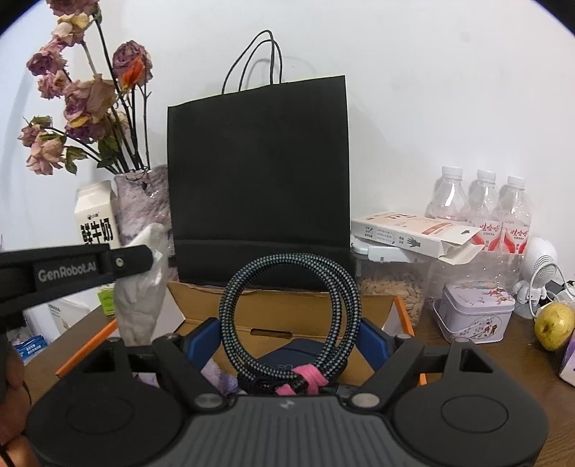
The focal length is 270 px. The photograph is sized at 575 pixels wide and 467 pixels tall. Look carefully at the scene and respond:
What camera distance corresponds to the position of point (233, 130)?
0.981 ft

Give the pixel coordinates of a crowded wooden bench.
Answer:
(530, 372)

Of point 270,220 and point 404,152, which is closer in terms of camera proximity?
point 270,220

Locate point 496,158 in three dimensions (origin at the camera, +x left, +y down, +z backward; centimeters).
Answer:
(-33.7, -16.3, -31.3)

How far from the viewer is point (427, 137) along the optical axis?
0.34 meters

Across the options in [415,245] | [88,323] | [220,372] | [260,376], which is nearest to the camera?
[260,376]

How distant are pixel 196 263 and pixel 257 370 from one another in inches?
11.51

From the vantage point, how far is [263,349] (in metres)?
0.33

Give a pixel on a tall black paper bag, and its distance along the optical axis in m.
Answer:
(259, 180), 0.312 m

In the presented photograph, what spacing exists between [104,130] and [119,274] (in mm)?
284

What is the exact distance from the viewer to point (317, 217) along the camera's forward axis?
30.7cm

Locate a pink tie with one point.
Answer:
(312, 374)

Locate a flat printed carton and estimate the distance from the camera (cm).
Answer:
(413,234), 27.7 cm

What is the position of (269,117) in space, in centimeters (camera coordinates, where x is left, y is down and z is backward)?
(2.3, -16.5, -28.1)

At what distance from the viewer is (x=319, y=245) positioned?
0.32 metres

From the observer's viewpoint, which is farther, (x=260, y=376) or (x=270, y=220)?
(x=270, y=220)

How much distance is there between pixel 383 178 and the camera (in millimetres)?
381

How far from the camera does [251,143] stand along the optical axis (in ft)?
0.98

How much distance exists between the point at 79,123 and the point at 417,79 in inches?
19.13

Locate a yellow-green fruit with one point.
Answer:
[553,331]

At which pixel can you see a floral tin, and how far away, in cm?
(474, 313), 27.6 cm

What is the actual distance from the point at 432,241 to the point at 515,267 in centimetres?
22.4

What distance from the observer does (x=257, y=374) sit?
113 millimetres
